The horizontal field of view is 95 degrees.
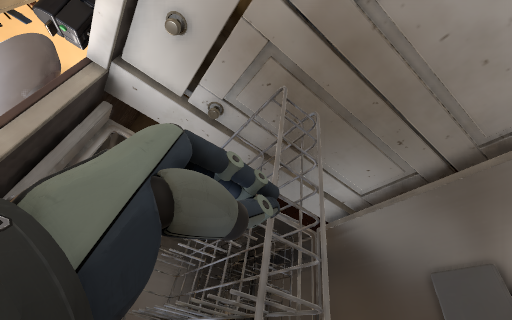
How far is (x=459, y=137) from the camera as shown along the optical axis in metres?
0.496

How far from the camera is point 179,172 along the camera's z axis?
0.083m

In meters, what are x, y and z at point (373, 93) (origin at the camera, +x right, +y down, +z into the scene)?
(0.228, -0.129, 0.452)

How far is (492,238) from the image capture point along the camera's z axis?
408 millimetres

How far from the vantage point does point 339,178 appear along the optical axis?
2.171 feet

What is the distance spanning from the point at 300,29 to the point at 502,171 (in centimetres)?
46.4

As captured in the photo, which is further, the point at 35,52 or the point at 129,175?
the point at 35,52

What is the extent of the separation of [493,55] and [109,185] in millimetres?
557

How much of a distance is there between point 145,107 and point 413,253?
677mm

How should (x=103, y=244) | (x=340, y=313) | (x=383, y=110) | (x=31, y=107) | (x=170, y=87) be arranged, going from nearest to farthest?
(x=103, y=244) → (x=31, y=107) → (x=383, y=110) → (x=170, y=87) → (x=340, y=313)

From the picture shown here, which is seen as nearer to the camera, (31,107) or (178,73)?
(31,107)

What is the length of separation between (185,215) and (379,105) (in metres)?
0.493

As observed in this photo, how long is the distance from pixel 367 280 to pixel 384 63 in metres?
0.479

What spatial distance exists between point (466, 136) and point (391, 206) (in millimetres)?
220

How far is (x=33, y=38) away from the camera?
0.490 meters

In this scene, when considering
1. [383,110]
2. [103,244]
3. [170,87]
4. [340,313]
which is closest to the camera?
[103,244]

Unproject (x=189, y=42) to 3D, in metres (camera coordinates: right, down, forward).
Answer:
(-0.123, -0.218, 0.433)

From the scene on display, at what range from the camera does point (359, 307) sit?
538 millimetres

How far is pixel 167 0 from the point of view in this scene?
1.270 feet

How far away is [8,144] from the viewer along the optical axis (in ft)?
1.051

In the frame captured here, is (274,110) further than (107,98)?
No

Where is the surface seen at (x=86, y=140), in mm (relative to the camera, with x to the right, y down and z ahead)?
(-360, -41, 496)

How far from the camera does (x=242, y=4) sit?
0.901m
